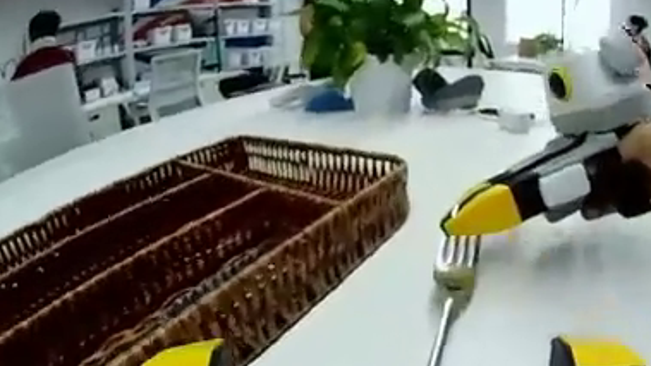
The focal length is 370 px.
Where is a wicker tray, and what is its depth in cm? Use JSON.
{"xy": [215, 244], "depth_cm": 24.4}
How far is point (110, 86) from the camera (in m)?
2.979
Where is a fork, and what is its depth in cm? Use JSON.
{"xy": [452, 262], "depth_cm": 22.7}
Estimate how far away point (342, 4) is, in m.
0.648
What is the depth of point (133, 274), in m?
0.187
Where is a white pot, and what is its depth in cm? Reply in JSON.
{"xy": [380, 86], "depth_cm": 72.9}
